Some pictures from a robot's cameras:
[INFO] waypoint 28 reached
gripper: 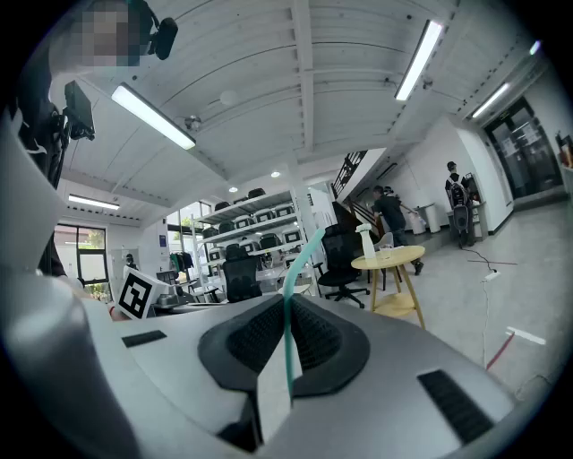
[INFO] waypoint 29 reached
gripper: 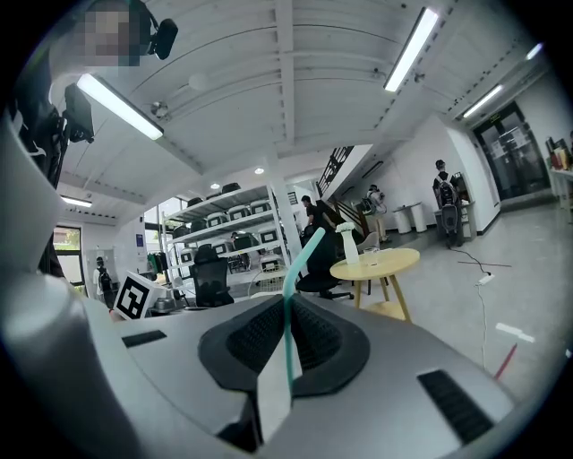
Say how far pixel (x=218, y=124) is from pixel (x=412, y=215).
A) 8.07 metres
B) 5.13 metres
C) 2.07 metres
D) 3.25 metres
B
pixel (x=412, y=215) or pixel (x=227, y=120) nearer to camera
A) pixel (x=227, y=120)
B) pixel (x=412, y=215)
A
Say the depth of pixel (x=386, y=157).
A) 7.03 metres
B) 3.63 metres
B
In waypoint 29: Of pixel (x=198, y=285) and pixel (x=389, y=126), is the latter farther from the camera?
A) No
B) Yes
B
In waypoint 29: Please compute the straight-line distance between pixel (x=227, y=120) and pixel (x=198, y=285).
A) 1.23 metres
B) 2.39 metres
B
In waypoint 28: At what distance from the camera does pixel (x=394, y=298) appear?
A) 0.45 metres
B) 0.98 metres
B
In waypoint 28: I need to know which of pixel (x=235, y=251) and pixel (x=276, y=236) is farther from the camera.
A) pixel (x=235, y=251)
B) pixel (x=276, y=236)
B
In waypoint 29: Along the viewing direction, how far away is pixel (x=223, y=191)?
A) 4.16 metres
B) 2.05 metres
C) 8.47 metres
B
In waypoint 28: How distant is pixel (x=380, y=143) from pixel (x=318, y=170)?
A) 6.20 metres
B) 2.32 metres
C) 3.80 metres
A
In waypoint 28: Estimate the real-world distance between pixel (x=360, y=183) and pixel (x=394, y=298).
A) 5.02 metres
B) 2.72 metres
A
